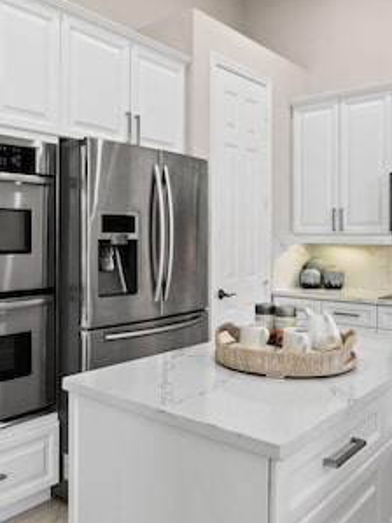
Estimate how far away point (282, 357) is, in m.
1.53
